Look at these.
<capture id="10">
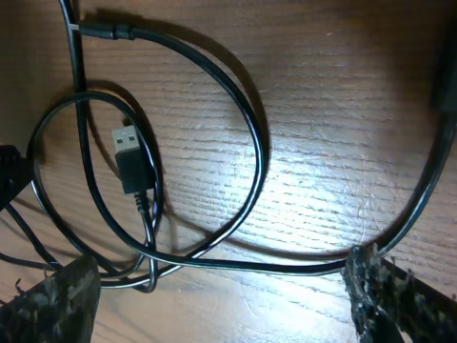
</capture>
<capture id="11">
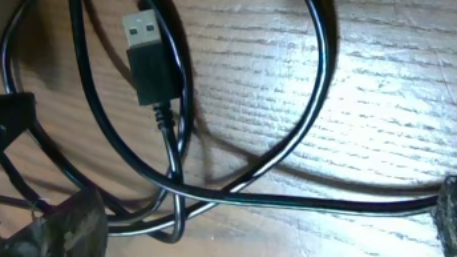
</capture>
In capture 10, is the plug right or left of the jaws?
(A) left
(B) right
(A)
